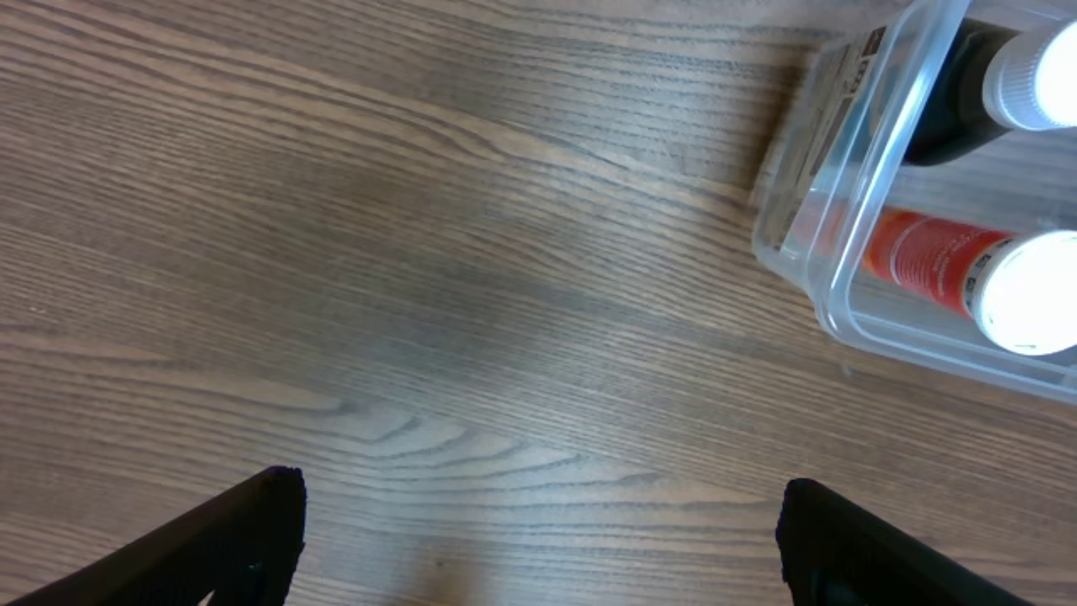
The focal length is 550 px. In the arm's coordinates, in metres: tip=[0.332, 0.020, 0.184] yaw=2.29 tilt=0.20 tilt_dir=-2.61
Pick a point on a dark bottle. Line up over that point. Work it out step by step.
Dark bottle: at (1003, 91)
Where the gripper would land: (524, 274)
Offset right in the picture ≈ 0.143 m
Offset up in the picture ≈ 0.078 m
Picture right, in the arm's axes = (cos(yaw), sin(yaw)) = (cos(2.29), sin(2.29)) = (-0.659, 0.752)
Picture up, in the arm's axes = (-sin(yaw), cos(yaw)) = (-0.752, -0.659)
Move = offset right * picture right + offset up * picture up = 0.143 * (-0.659, 0.752) + 0.078 * (-0.752, -0.659) = (-0.153, 0.056) m
Target = tip + move = (0.332, 0.020) + (-0.153, 0.056) = (0.179, 0.076) m
Length of the move = sqrt((-0.153)^2 + 0.056^2) = 0.163 m
Lined up to begin with (within 0.02 m)? 0.163 >= 0.02, so no
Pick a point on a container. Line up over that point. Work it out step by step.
Container: at (835, 177)
Where the gripper would land: (524, 274)
Offset right in the picture ≈ 0.112 m
Offset up in the picture ≈ 0.052 m
Picture right, in the arm's axes = (cos(yaw), sin(yaw)) = (cos(2.29), sin(2.29)) = (-0.659, 0.752)
Picture up, in the arm's axes = (-sin(yaw), cos(yaw)) = (-0.752, -0.659)
Move = offset right * picture right + offset up * picture up = 0.112 * (-0.659, 0.752) + 0.052 * (-0.752, -0.659) = (-0.113, 0.050) m
Target = tip + move = (0.332, 0.020) + (-0.113, 0.050) = (0.219, 0.070) m
Length of the move = sqrt((-0.113)^2 + 0.050^2) = 0.124 m
Lined up to begin with (within 0.02 m)? 0.124 >= 0.02, so no
